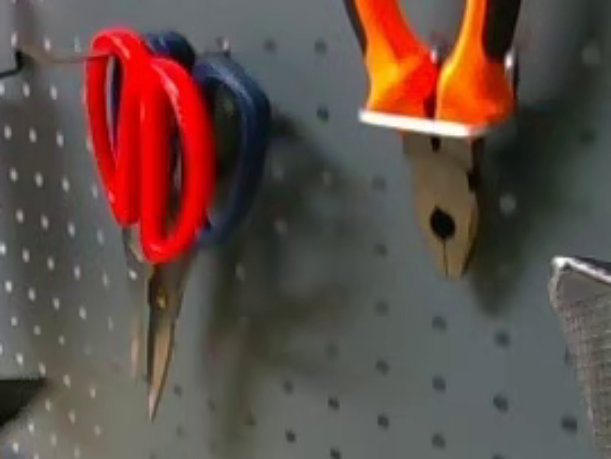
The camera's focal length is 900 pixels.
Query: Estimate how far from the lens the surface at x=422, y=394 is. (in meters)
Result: 0.359
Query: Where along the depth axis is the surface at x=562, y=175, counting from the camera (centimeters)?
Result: 29.3
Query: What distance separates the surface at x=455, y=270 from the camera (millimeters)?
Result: 314
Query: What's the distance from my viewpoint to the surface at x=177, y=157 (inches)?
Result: 13.7
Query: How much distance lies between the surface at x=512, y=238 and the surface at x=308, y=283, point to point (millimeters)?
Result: 96
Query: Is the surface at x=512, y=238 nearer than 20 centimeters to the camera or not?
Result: no
